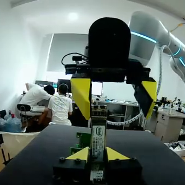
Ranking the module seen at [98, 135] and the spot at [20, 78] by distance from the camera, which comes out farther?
the spot at [20, 78]
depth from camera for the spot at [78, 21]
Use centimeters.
about 239.8 centimeters
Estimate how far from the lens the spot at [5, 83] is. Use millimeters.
about 1893 millimeters
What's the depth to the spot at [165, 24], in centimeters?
about 175.3 centimeters
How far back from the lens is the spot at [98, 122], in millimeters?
about 101 millimeters
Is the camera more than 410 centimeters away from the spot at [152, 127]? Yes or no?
no
